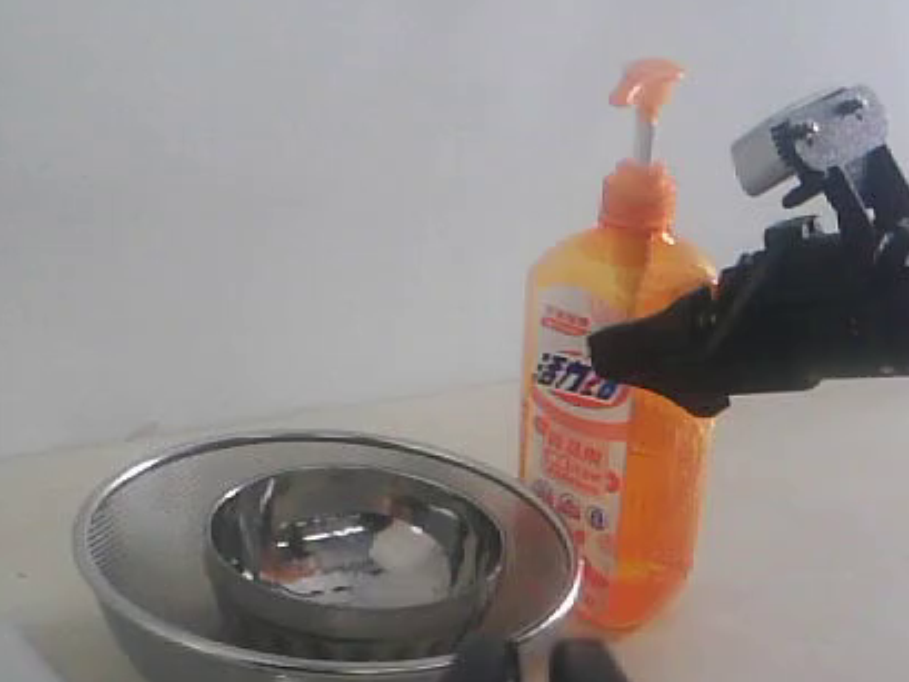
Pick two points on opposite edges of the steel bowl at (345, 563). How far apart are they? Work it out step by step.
Real size ~ 13.2 cm
Opposite edges: (207, 563), (501, 563)
Size in pixels = 501 - 207 = 294 px
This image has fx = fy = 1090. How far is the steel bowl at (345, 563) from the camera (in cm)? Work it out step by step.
Depth = focal length * real size / size in pixels = 1090 * 13.2 / 294 = 48.9 cm
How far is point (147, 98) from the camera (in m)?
0.629
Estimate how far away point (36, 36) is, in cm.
57.9
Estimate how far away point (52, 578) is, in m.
0.561
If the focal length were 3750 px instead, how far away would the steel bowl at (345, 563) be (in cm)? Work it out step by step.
Depth = focal length * real size / size in pixels = 3750 * 13.2 / 294 = 168.4 cm
